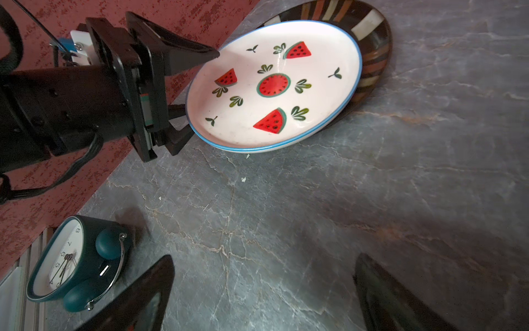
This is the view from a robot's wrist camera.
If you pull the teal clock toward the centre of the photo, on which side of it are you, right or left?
right

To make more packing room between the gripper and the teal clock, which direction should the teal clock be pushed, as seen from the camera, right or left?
left

